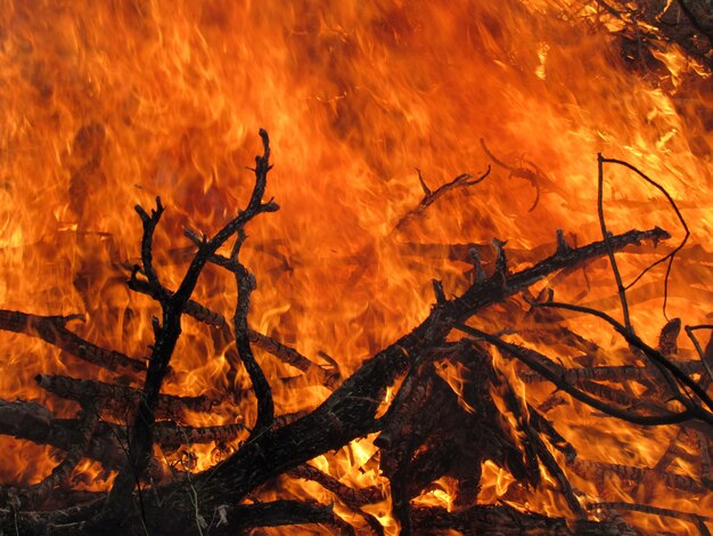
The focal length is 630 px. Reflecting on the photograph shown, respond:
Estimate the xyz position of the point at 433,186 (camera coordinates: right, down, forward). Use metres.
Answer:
(0.74, -0.79, 6.03)

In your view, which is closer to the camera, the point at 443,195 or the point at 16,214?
the point at 16,214

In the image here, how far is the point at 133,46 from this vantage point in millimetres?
5594

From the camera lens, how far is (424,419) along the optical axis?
3664 millimetres

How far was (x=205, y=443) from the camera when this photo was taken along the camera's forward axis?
3.56m

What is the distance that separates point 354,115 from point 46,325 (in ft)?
11.7

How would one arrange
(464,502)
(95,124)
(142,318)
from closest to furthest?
(464,502) → (142,318) → (95,124)

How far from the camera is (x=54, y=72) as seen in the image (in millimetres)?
5480

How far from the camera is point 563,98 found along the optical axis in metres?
6.31

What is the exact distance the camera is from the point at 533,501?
3.49 meters

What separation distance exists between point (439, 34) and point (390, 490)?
15.5ft

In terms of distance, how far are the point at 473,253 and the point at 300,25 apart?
3.34 meters

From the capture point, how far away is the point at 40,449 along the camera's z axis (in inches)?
153

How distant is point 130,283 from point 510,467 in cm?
227

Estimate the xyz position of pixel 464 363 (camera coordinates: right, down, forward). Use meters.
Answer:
(0.67, 0.59, 3.89)

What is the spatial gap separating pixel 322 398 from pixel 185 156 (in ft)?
8.77

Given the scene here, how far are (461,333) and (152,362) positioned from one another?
2.52 meters

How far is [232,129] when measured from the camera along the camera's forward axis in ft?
18.7

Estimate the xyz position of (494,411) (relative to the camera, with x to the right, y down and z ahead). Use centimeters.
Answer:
(80, 83, 362)

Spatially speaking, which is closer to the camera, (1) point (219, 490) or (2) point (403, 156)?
(1) point (219, 490)

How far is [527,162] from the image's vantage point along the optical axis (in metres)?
6.23

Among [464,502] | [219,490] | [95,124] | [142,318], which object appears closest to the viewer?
[219,490]

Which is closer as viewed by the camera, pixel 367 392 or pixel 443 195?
pixel 367 392
